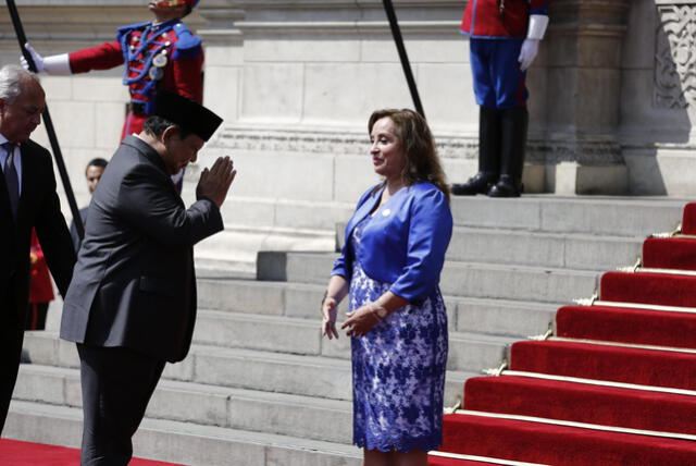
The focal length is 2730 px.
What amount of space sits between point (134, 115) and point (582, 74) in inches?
137

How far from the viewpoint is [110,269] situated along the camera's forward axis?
985cm

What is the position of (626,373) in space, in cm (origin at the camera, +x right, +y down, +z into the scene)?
(133, 67, 1304)

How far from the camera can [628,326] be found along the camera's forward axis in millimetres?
13604

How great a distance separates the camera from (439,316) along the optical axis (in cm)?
1041

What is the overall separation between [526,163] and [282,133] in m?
2.19

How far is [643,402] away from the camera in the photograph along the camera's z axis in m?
12.5

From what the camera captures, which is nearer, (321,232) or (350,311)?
(350,311)

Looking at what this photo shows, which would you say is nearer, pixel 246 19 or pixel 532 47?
pixel 532 47

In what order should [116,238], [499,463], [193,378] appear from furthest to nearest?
1. [193,378]
2. [499,463]
3. [116,238]

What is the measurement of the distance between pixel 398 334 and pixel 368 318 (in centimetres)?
16

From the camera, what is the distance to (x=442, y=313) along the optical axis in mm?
10452

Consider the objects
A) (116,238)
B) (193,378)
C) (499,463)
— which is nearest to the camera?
(116,238)

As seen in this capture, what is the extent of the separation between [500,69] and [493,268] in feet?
6.76

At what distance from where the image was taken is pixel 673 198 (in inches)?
685

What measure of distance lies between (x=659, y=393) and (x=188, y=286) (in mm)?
3390

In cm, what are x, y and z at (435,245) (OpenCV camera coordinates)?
(33, 5, 1016)

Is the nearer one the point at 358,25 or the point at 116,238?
the point at 116,238

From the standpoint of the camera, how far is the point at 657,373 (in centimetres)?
1293

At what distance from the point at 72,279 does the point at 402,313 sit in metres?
1.25

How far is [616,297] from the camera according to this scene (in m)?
14.3

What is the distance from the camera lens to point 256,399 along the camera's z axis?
1392 cm

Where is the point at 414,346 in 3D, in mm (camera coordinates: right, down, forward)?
(253, 429, 10292)
